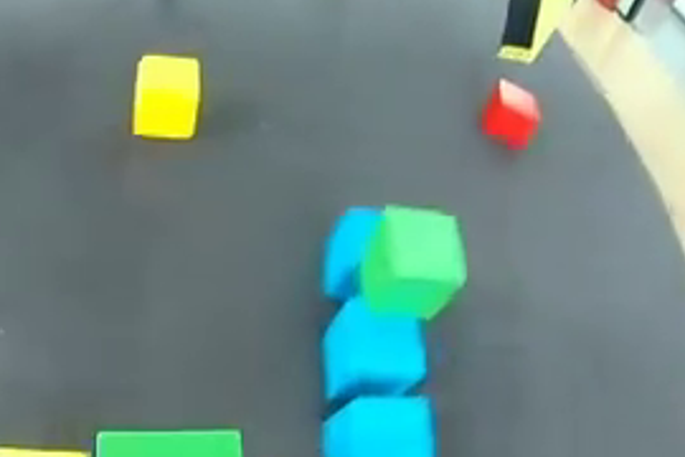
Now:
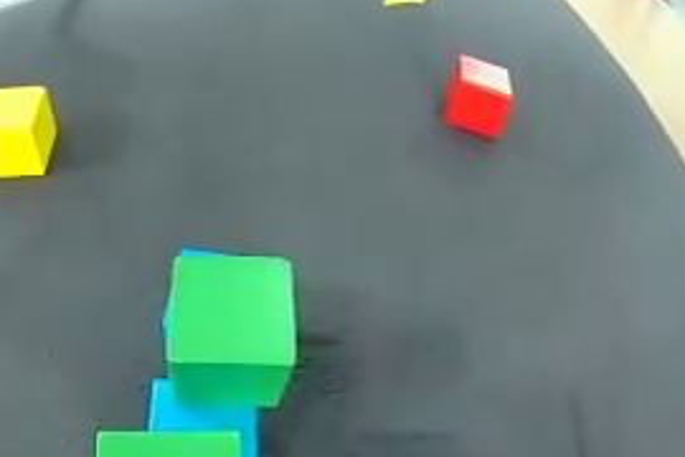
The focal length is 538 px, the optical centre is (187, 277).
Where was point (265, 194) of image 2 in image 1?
[368, 174]
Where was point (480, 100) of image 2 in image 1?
[515, 119]
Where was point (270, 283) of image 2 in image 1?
[442, 231]
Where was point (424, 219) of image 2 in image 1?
[479, 206]
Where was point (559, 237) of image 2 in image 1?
[568, 229]
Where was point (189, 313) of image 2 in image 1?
[401, 246]
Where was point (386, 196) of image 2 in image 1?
[452, 186]
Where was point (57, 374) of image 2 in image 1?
[237, 302]
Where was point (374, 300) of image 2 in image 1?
hidden
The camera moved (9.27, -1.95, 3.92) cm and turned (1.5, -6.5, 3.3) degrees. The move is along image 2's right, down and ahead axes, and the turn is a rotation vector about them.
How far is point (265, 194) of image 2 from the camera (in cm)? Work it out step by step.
In image 1: (368, 174)
Lens distortion: too large to triangulate
Estimated depth ≈ 22.7 cm
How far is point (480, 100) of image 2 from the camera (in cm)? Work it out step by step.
In image 1: (515, 119)
Lens distortion: too large to triangulate
Estimated depth ≈ 23.5 cm
